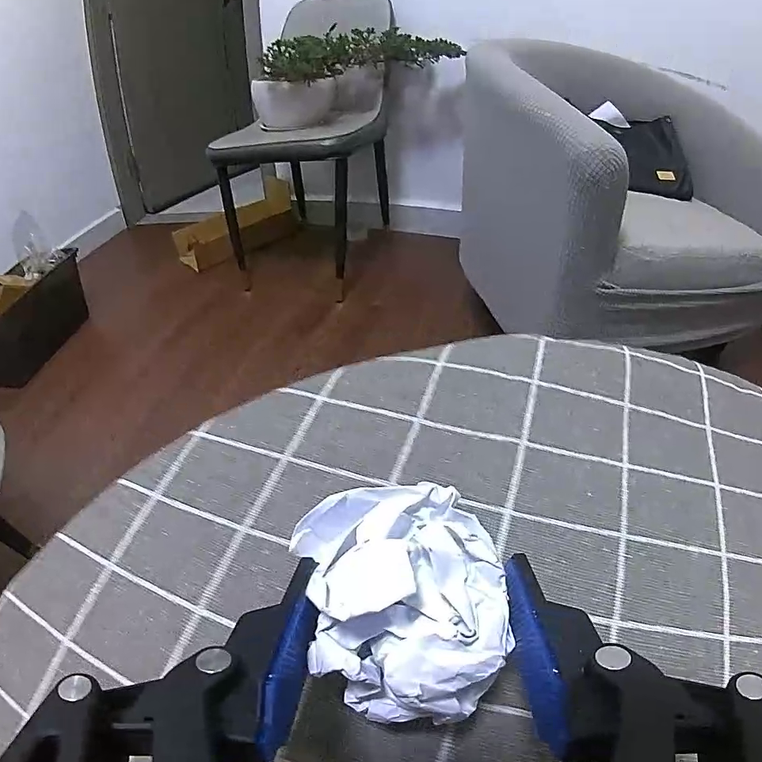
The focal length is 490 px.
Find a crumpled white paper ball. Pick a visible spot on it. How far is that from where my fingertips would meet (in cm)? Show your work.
Where the fingertips would meet: pixel (417, 573), depth ≈ 12.9 cm
Crumpled white paper ball: pixel (412, 626), depth ≈ 9.5 cm
Forward = object depth - fingertip depth = 9.5 - 12.9 = -3.4 cm
Right of the fingertips ≈ -0.1 cm
Down from the fingertips ≈ 0.2 cm
Total distance = √(forward² + right² + down²) = √((-3.4)² + (-0.1)² + 0.2²) = 3.4 cm
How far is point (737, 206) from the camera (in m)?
0.819
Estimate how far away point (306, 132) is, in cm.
99.2
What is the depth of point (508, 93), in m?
0.644
